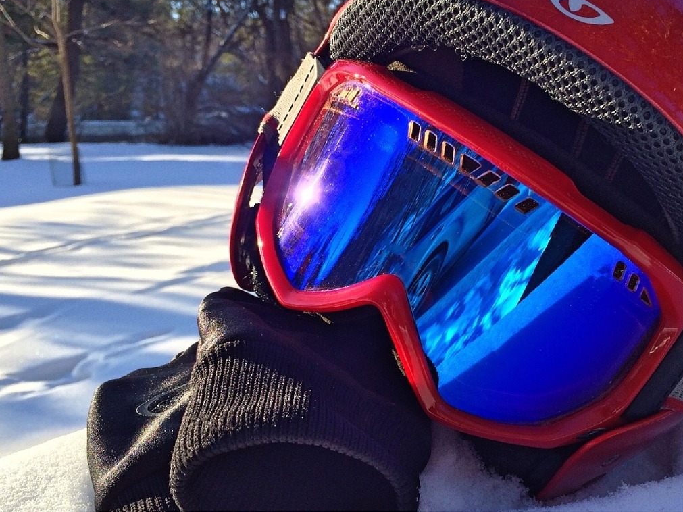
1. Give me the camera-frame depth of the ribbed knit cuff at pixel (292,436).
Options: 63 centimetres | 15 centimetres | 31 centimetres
31 centimetres
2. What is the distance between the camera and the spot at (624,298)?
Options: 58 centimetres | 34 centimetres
34 centimetres
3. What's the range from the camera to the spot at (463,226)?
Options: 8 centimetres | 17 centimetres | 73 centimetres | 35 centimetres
35 centimetres
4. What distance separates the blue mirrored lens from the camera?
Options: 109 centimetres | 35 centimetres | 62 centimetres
35 centimetres
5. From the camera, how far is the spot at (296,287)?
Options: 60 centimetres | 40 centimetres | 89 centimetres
40 centimetres
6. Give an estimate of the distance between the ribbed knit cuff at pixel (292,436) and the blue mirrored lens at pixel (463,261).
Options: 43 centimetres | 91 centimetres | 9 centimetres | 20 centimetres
9 centimetres
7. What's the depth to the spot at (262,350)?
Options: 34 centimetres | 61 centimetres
34 centimetres
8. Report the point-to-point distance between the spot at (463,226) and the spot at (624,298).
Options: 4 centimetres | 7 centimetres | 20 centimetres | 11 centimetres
7 centimetres
